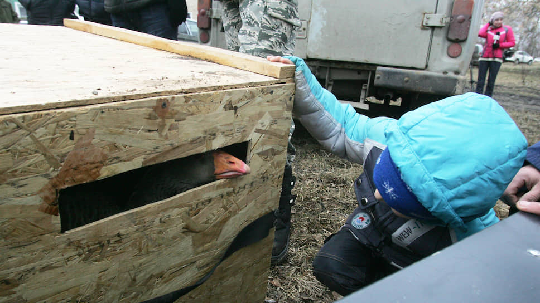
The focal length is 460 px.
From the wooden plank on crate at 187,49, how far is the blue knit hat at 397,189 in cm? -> 63.8
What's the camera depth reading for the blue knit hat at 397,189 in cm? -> 93.7
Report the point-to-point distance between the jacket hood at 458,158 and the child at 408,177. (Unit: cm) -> 9.6
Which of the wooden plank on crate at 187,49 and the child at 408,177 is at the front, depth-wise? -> child
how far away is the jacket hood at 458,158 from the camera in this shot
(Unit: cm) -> 85.9
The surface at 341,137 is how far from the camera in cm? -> 122.7
